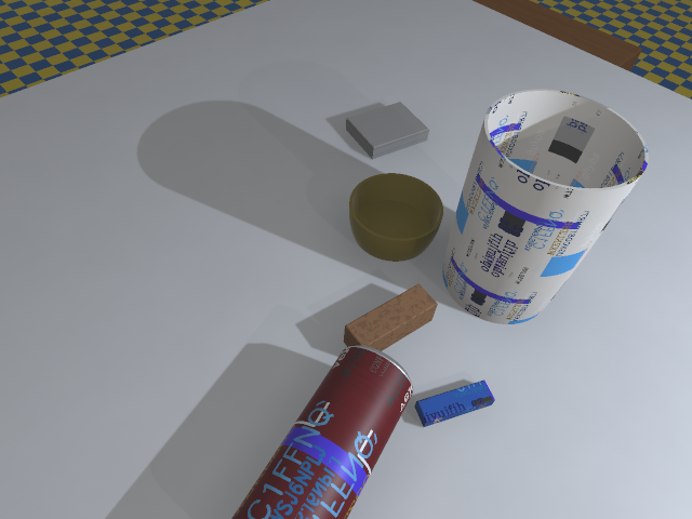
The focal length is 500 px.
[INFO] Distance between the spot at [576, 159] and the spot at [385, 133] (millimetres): 202
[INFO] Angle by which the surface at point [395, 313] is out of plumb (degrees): 90
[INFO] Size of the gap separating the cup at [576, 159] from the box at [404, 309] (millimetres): 26
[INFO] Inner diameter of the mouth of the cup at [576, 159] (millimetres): 93
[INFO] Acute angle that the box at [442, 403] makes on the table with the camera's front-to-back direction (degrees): 68
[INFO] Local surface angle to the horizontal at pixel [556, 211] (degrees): 90
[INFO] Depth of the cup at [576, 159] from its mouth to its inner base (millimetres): 140
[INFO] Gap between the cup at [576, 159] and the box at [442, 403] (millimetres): 55
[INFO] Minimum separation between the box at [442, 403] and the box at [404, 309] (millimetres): 46
